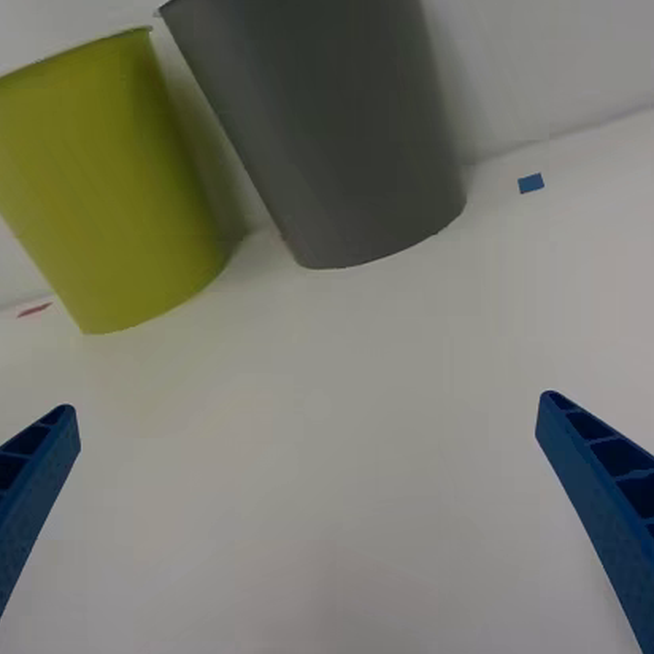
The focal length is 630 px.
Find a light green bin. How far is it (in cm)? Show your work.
Position in the image: (96, 165)
Edges: (38, 62), (136, 323)
Apparent size = √((136 - 38)² + (323 - 62)²) = 279 px
Real size ≈ 22.9 cm
Depth = focal length · real size / apparent size = 630 · 22.9 / 279 = 51.7 cm
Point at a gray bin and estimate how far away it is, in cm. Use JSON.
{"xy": [327, 78], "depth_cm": 42.2}
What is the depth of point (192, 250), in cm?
56.0
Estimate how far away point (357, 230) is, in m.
0.468
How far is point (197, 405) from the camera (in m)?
0.373
